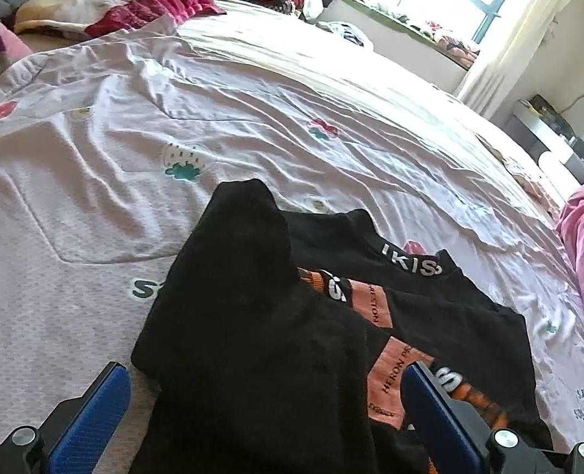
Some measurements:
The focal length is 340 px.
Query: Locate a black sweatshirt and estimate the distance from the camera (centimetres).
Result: x=263, y=419, 16.4 cm
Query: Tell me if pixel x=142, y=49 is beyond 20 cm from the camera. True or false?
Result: True
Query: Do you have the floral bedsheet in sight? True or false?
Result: True
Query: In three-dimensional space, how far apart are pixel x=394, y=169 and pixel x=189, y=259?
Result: Around 42.6 cm
